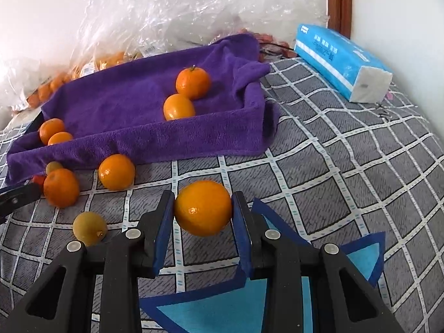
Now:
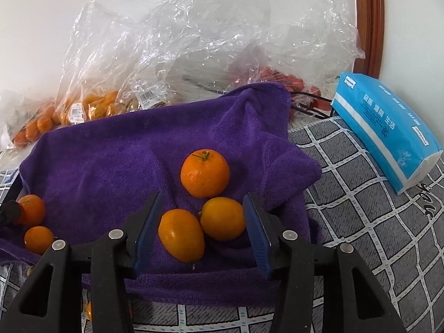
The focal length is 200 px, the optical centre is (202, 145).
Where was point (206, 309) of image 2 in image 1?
[193, 162]
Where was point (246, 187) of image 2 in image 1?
[223, 93]
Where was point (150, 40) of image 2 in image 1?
[152, 9]
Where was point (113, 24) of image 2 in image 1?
[121, 0]
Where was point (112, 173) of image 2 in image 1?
[122, 99]
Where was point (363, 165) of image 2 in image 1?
[316, 81]
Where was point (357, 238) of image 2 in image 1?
[311, 121]
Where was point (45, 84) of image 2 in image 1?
[56, 54]
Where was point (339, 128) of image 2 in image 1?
[298, 62]
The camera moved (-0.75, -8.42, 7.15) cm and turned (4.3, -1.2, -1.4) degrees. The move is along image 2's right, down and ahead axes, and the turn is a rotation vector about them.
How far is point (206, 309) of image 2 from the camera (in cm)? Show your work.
Same point in image 1: (193, 162)
Lens distortion: too large to triangulate
Depth by eye ≈ 10.2 cm
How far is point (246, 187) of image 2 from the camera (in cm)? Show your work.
Same point in image 1: (223, 93)
Lens distortion: small
With the camera's turn undone = (223, 93) rotated by (-4.3, 1.2, 1.4) degrees = (228, 109)
Disparity in y = 109 - 187 = -78 px
Pixels from centre = 109 - 145 = -36 px
Depth = (focal length * move down - pixels from centre * move ahead) / disparity = (200 * (-8.42) - (-36) * 7.15) / (-78) = (-1684 - (-257.4)) / (-78) = -1426.6 / (-78) = 18.3 cm
